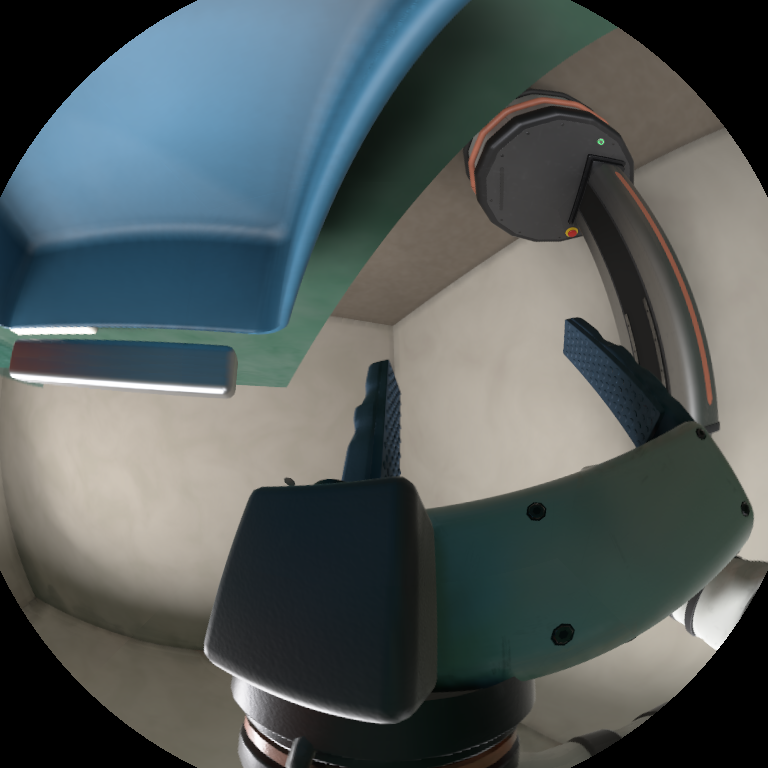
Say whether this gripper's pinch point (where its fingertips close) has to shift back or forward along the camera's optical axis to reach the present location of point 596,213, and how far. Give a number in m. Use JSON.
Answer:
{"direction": "forward", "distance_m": 0.244}

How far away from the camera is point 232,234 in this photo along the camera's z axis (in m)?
0.07

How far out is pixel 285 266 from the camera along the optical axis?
7.0 cm

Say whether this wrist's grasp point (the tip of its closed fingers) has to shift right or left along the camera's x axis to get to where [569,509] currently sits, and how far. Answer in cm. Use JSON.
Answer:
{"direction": "right", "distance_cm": 3.0}

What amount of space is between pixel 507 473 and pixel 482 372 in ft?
1.59

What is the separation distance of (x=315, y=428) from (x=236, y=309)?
164.0 centimetres

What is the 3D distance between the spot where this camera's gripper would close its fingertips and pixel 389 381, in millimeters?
18

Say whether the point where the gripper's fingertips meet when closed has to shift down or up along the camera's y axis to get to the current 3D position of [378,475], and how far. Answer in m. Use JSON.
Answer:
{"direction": "down", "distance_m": 0.033}

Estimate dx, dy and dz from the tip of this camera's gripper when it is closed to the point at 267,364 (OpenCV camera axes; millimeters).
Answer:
(-131, -16, 119)

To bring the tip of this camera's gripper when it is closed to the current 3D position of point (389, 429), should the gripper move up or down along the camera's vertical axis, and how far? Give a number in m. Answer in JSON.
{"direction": "down", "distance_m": 0.022}

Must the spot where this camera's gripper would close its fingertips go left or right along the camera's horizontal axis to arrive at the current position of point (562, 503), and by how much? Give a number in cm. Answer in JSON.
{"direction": "right", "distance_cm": 3.0}

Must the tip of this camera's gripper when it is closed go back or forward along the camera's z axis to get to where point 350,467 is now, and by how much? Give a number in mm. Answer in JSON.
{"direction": "back", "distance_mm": 57}

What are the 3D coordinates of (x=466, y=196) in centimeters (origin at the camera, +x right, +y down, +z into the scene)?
(30.7, -69.7, 74.6)

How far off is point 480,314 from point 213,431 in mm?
1660

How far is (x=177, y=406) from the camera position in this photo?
1233mm

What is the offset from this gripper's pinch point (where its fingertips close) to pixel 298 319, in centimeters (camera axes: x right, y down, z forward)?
(-6.0, -3.6, 1.7)

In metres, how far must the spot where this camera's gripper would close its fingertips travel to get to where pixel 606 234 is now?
0.68

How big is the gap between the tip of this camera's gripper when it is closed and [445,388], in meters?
1.32

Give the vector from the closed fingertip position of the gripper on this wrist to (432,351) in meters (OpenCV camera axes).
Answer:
(0.289, -0.193, 1.406)

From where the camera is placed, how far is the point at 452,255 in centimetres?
112.6
